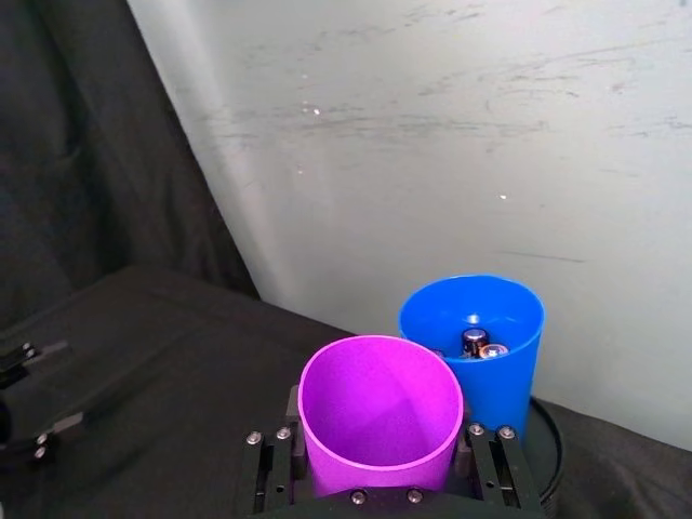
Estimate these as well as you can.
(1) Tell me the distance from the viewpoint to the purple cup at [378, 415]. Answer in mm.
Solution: 163 mm, roughly.
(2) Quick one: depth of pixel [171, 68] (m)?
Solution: Roughly 0.934 m from the viewpoint.
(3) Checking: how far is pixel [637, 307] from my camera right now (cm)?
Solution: I'd say 56.4 cm.
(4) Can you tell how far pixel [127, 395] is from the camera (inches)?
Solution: 18.8 in.
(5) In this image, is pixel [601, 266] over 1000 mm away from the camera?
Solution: no
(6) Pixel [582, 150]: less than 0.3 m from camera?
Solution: no
